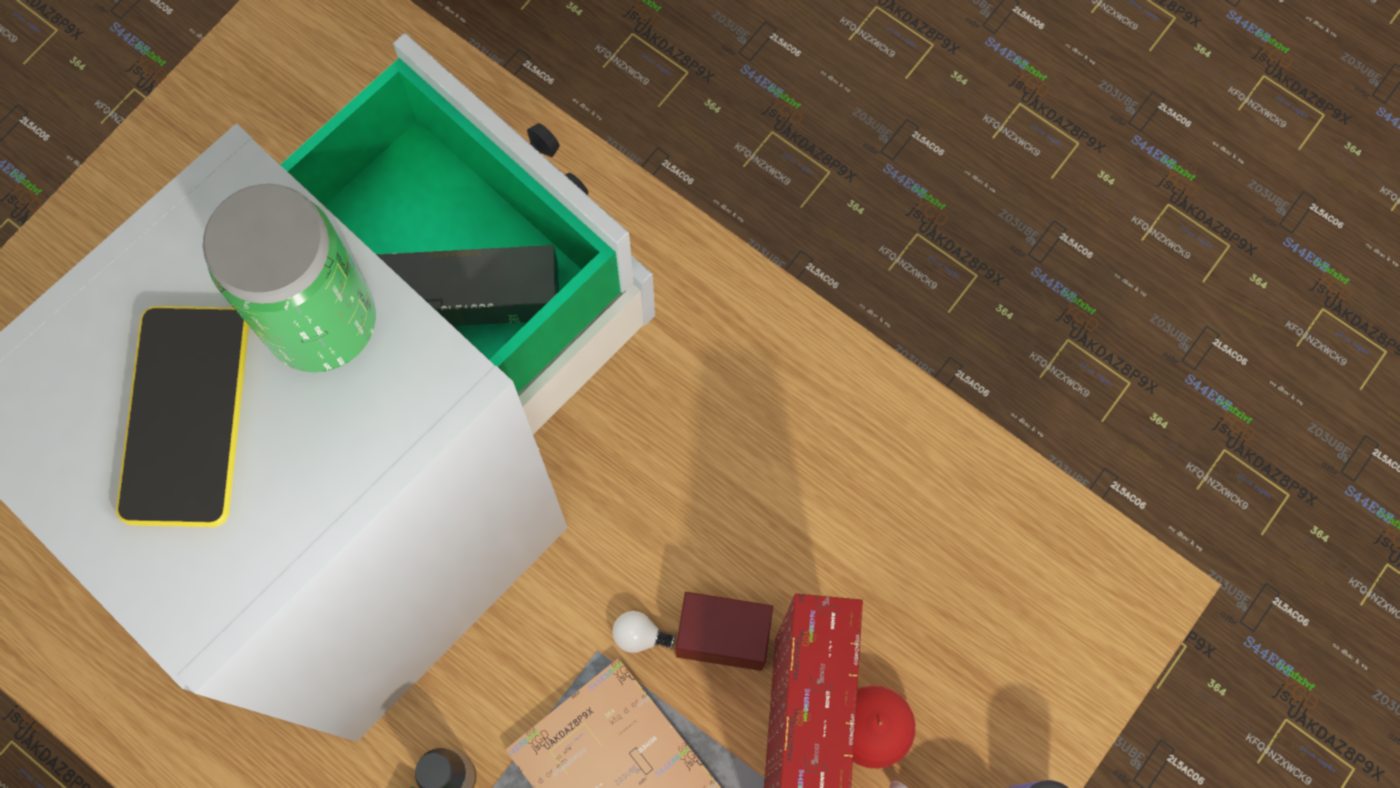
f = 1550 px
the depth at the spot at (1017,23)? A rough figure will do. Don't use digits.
Two hundred forty-nine centimetres
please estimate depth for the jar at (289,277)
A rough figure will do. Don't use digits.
Ninety centimetres
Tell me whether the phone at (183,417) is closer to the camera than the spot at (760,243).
Yes
